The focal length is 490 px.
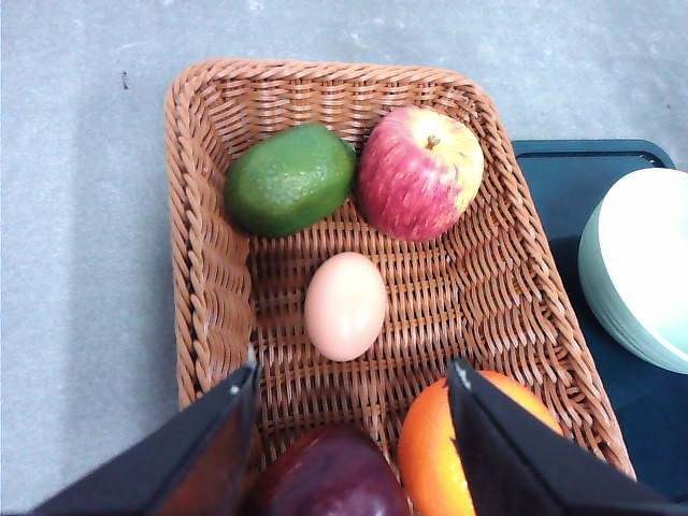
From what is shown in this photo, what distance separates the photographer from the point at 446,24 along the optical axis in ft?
1.431

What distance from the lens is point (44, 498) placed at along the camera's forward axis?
0.742 ft

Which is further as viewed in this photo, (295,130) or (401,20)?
(401,20)

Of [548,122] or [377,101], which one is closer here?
[377,101]

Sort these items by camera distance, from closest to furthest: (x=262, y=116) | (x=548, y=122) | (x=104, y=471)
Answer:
(x=104, y=471) < (x=262, y=116) < (x=548, y=122)

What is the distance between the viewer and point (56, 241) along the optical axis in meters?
0.278

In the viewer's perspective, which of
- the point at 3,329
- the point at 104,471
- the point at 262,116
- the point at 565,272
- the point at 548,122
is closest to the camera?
the point at 104,471

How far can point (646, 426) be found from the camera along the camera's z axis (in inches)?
12.12

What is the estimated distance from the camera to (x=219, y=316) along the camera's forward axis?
0.762 ft

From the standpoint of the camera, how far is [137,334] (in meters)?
0.266

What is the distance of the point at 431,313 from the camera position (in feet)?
0.982

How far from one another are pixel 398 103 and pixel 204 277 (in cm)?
17.2

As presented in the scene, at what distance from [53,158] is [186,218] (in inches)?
5.11

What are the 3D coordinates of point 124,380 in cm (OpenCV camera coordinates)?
(-12.1, 6.4, 25.5)

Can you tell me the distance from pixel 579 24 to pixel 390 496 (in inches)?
18.90

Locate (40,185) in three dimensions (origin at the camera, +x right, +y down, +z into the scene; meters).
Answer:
(-0.187, -0.042, 0.290)

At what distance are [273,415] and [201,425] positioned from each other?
0.170 m

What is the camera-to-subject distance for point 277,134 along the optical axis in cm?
26.5

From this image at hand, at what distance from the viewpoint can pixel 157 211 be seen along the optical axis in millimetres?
299

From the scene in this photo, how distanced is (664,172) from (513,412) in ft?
1.011

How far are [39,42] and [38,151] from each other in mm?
91

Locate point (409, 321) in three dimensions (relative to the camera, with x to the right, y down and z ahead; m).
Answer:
(0.031, 0.039, 0.293)

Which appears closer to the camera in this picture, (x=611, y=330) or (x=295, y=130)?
(x=295, y=130)
